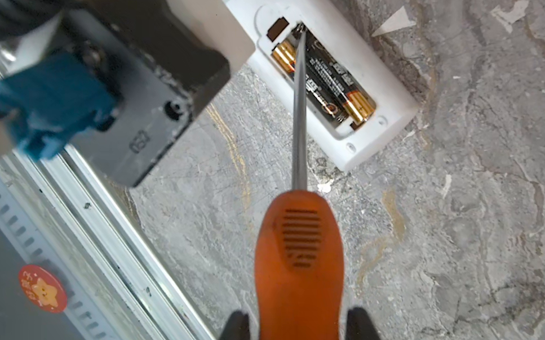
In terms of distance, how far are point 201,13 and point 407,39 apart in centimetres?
11.5

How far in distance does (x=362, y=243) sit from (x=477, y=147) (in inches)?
3.30

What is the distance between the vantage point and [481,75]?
0.166m

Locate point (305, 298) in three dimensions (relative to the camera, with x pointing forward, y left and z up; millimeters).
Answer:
(83, -7, -24)

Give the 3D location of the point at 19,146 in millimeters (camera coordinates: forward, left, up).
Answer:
(65, 42, 4)

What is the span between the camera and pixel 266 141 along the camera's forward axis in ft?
0.727

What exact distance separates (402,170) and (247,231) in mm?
108

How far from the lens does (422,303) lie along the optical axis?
0.231 metres

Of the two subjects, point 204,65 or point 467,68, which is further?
point 467,68

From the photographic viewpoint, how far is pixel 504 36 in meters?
0.156

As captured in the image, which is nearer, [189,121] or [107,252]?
[189,121]

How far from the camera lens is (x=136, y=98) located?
76mm

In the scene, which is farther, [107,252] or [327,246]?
[107,252]

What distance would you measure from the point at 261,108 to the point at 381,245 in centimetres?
10.2

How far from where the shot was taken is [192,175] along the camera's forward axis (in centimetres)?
25.2

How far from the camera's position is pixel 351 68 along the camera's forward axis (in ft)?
0.565

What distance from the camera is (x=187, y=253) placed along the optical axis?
0.284 m

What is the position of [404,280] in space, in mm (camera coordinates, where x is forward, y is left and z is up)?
(229, -78, -60)

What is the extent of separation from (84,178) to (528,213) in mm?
286

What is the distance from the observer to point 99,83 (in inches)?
2.95

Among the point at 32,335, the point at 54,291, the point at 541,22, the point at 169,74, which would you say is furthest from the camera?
the point at 32,335

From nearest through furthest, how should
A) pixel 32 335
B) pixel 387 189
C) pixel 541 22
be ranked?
pixel 541 22 < pixel 387 189 < pixel 32 335

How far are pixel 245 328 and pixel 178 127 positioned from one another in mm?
45
